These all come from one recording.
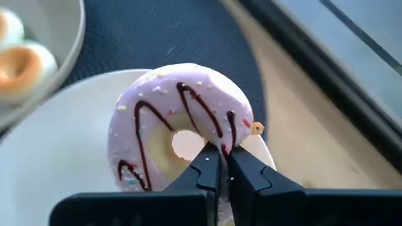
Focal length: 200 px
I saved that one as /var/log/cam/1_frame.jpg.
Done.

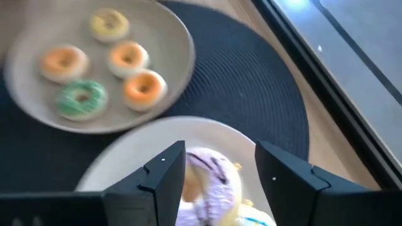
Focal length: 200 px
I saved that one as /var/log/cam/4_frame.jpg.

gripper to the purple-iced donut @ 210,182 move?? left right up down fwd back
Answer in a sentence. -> The fingertips need to go 0.6cm left, 4.8cm down and 3.2cm forward.
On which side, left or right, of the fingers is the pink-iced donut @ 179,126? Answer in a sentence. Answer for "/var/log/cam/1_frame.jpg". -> I'd say left.
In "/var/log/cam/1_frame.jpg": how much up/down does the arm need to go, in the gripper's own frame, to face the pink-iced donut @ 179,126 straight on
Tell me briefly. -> 1.6cm up relative to the gripper axis.
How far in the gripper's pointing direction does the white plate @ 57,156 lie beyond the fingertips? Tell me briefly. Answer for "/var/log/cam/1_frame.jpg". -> Around 3.8cm to go.
